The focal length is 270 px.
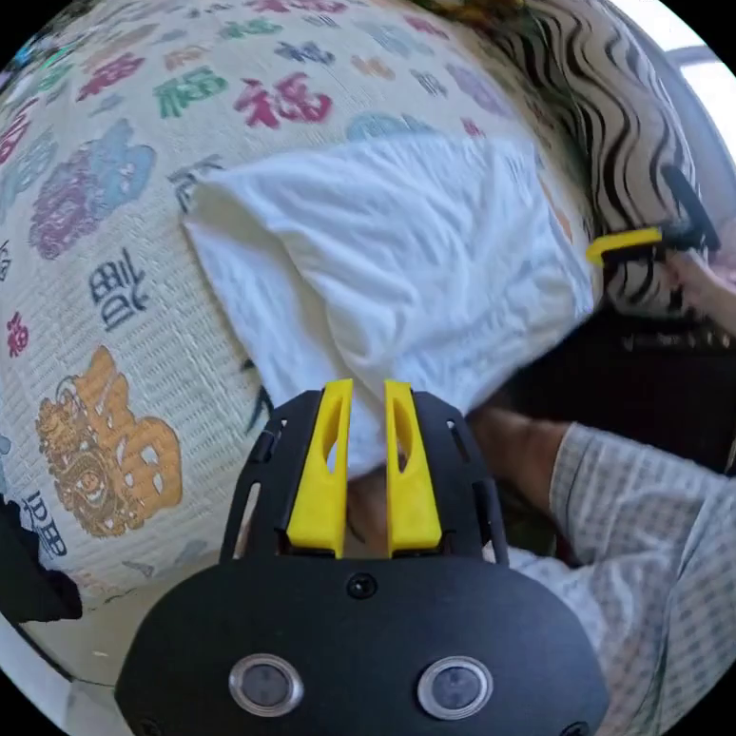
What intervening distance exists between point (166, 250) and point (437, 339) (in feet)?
0.906

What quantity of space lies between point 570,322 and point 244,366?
48.3cm

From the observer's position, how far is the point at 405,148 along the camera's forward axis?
25.2 centimetres

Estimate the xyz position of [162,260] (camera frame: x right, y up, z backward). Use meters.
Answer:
(-0.180, 0.096, -0.182)

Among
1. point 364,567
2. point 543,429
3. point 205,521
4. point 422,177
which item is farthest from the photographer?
point 543,429

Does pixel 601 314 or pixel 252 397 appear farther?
pixel 601 314

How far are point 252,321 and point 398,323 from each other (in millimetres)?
135

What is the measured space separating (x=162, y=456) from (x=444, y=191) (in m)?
0.405

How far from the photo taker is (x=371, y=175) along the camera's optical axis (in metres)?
0.240

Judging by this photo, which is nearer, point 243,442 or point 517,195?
point 243,442

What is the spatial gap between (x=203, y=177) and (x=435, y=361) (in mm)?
299

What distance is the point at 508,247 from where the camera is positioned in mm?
306

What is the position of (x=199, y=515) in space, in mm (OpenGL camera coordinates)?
(-157, -135, -194)

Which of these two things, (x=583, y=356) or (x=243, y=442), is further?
(x=583, y=356)

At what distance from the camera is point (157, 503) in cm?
17.9

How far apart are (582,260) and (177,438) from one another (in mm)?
666

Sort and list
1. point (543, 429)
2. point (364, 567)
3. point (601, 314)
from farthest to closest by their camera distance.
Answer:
1. point (601, 314)
2. point (543, 429)
3. point (364, 567)

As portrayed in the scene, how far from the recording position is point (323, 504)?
67 millimetres

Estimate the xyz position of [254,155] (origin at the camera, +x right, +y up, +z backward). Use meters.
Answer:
(-0.112, 0.210, -0.200)

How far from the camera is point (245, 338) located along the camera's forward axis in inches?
8.28

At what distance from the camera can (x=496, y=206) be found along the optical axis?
0.299m

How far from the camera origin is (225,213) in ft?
0.647

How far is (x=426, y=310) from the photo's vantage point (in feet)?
0.874
